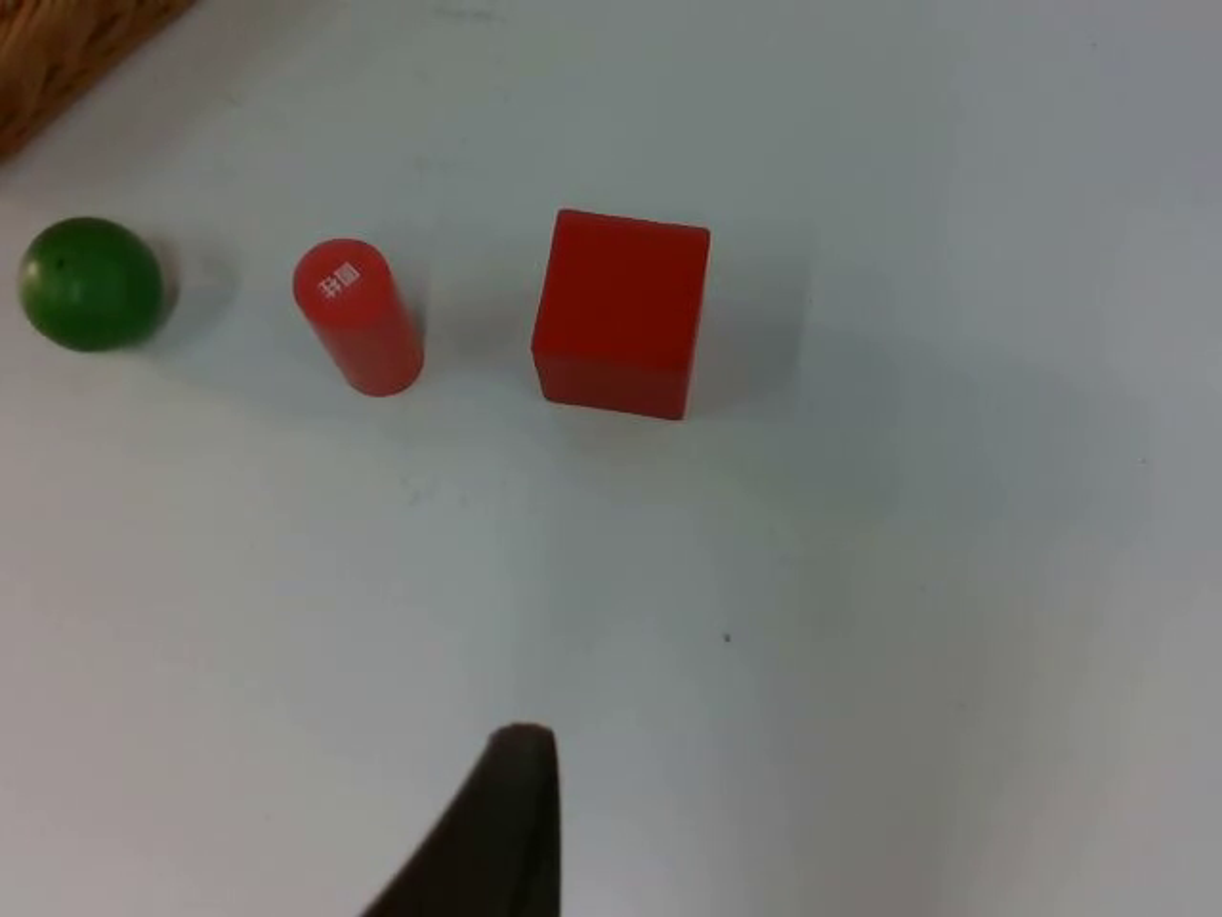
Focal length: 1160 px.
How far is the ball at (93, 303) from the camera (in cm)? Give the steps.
Actual size ≈ 4.3 cm
Endpoints: (93, 218), (93, 352)
Size in pixels = 352 - 218 = 134 px
Depth = focal length · actual size / size in pixels = 1160 · 4.3 / 134 = 37.2 cm
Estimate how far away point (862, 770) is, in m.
0.35
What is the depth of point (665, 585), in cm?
37.4
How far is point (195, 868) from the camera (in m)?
0.35
